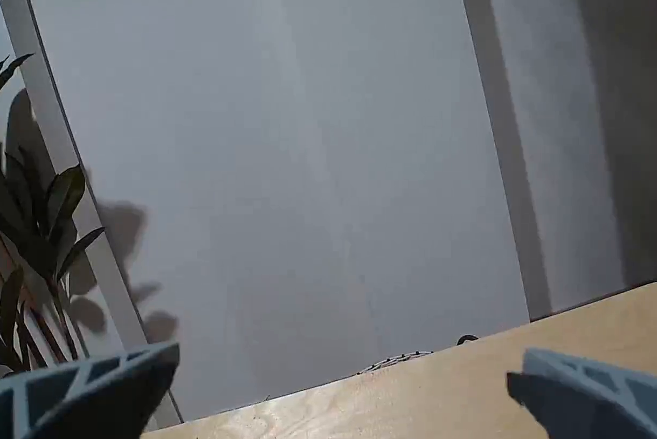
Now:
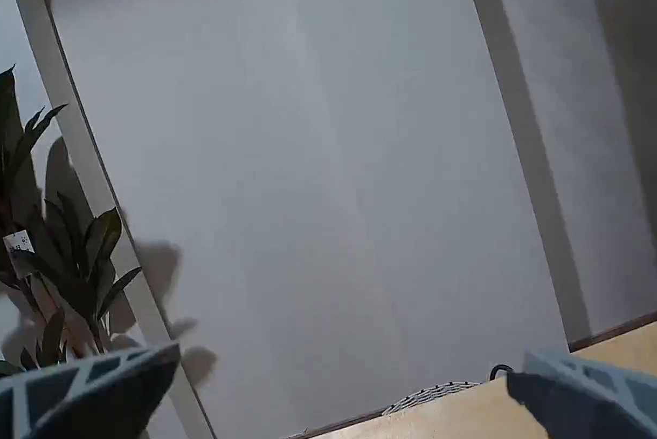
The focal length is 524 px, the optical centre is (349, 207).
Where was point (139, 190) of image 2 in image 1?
[103, 146]
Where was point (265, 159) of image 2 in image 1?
[236, 122]
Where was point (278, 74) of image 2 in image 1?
[254, 36]
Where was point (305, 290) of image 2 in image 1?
[272, 257]
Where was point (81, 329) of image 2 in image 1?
[39, 289]
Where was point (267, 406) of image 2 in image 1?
[229, 373]
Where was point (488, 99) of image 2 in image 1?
[465, 73]
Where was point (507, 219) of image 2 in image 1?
[477, 194]
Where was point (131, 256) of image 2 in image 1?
[94, 216]
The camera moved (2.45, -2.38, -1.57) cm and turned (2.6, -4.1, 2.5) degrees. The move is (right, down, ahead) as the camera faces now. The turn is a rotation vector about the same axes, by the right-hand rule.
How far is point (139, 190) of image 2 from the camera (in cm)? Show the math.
Same point in image 1: (103, 146)
Lens distortion: small
With the camera's turn undone = (103, 146) rotated by (-2.6, 4.1, -2.5) degrees = (146, 181)
Parallax in y = 181 - 190 = -9 px, too small to triangulate
Estimated depth: about 175.9 cm
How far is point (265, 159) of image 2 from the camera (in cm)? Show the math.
Same point in image 1: (236, 122)
Lens distortion: small
With the camera's turn undone = (236, 122) rotated by (-2.6, 4.1, -2.5) degrees = (272, 151)
Parallax in y = 151 - 159 = -8 px, too small to triangulate
Estimated depth: about 175.1 cm
